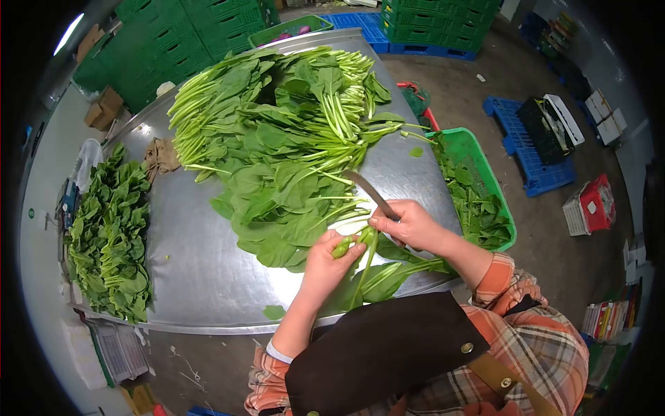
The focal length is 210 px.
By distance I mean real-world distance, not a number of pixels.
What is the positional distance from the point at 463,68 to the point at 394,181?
89.07 inches

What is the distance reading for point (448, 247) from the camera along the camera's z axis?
284 millimetres

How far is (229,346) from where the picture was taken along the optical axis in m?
1.131

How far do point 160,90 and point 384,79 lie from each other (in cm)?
202.8

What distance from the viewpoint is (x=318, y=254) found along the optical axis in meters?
0.305

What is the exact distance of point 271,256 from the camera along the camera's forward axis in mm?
475

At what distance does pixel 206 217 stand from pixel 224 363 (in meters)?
1.414

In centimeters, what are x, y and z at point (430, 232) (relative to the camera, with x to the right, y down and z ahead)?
(13.5, 3.0, 28.7)

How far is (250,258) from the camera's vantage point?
1.694 ft

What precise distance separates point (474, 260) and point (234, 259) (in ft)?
1.815

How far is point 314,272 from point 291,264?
220 millimetres

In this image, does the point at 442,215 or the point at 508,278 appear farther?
the point at 442,215

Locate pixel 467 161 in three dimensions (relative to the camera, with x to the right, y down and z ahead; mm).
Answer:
(684, -264, 946)

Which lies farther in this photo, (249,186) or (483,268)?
(249,186)

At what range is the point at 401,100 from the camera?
0.618 metres

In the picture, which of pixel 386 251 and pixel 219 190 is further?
pixel 219 190

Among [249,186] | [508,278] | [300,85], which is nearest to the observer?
[508,278]

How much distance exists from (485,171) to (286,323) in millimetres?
1004

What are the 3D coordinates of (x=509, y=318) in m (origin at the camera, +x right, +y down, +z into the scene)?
(0.225, 0.139, 0.182)

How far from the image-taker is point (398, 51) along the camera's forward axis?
1.715m

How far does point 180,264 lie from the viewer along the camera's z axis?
20.72 inches

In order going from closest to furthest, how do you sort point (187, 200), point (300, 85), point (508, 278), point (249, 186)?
point (508, 278) → point (300, 85) → point (249, 186) → point (187, 200)

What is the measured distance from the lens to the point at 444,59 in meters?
1.661
